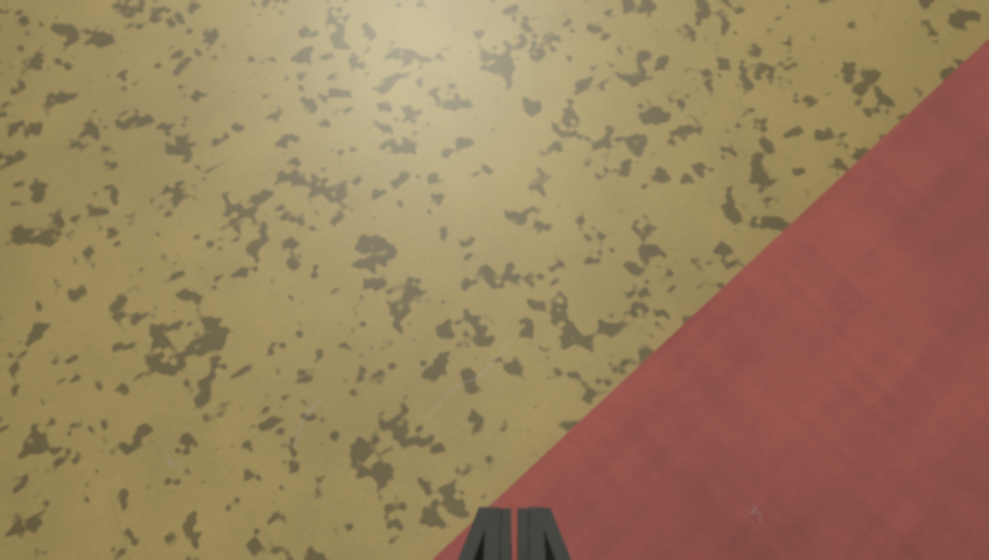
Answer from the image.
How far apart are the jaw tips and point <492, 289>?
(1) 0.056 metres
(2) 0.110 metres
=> (2)
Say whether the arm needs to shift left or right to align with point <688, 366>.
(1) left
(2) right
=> (2)
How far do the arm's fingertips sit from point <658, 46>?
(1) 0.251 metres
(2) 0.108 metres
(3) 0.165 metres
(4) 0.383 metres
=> (3)
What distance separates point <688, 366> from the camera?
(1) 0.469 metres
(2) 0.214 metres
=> (2)
